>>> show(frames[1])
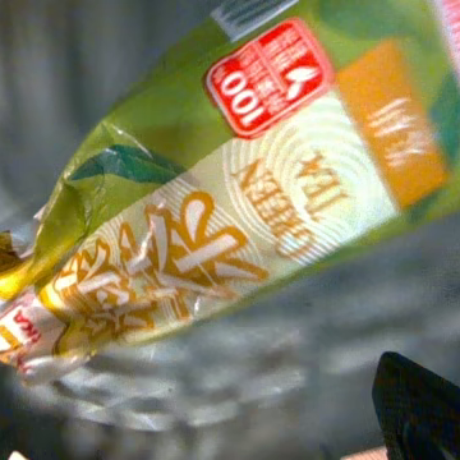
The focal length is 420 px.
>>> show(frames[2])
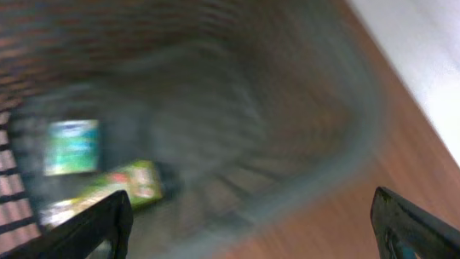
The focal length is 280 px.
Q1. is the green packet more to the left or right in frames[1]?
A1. right

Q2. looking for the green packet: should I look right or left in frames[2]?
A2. left

